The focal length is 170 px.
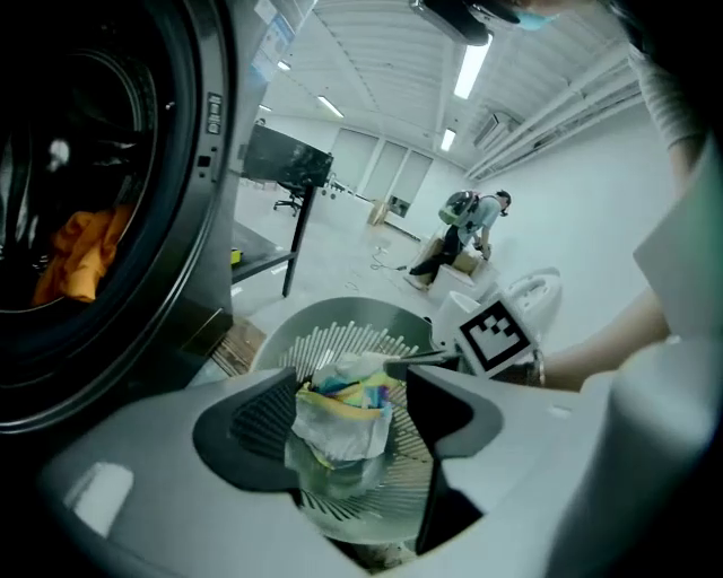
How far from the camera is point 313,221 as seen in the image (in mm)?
2654

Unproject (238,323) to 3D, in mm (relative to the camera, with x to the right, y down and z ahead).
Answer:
(-384, 120, 483)

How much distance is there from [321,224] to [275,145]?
243.9 cm

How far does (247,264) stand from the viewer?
0.646 metres

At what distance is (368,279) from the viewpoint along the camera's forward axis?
5.840 ft

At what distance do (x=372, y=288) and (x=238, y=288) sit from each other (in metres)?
1.131

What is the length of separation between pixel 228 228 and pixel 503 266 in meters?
2.455

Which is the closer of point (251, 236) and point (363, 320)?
point (363, 320)

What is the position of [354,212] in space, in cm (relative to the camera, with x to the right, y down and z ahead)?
(-5.4, -129.3, 283.3)

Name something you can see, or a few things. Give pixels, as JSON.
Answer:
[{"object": "orange garment", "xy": [79, 254]}]

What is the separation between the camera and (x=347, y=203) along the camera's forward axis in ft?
9.151

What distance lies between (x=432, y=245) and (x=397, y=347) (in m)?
2.055

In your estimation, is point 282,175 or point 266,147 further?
point 282,175

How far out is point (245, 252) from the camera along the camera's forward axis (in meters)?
0.704

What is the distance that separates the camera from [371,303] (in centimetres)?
33.5

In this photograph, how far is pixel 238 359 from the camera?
403 millimetres

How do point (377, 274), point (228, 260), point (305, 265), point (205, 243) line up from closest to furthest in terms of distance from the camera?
point (205, 243)
point (228, 260)
point (305, 265)
point (377, 274)

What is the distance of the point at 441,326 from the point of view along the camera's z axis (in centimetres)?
124.7
